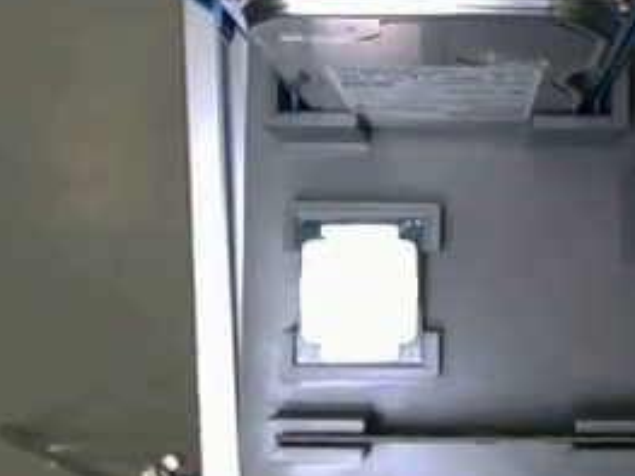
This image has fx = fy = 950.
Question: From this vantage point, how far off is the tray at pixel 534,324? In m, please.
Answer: about 0.351 m

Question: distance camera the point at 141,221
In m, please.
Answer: about 1.275 m

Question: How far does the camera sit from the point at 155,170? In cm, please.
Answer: about 127.6 cm

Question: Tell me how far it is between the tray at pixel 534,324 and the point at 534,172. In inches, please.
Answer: about 2.3 in

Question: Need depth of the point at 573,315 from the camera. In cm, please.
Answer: about 34.9 cm

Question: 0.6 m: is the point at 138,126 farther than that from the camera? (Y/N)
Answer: Y

